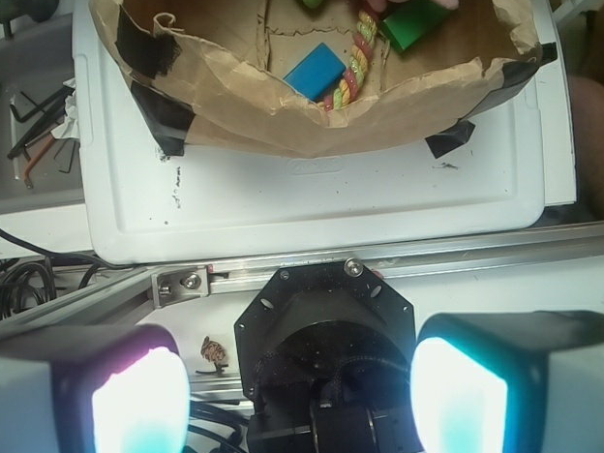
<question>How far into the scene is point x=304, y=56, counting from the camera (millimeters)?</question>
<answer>Roughly 281 mm</answer>
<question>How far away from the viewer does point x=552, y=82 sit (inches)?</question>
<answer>Roughly 11.3 in</answer>
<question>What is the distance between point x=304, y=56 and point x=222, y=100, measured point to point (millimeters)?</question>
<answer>Roughly 150 mm</answer>
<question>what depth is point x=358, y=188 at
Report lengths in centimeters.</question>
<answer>Roughly 28.6 cm</answer>
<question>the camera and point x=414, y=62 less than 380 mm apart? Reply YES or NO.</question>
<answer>YES</answer>
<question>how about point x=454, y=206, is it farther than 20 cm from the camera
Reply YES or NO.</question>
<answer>YES</answer>
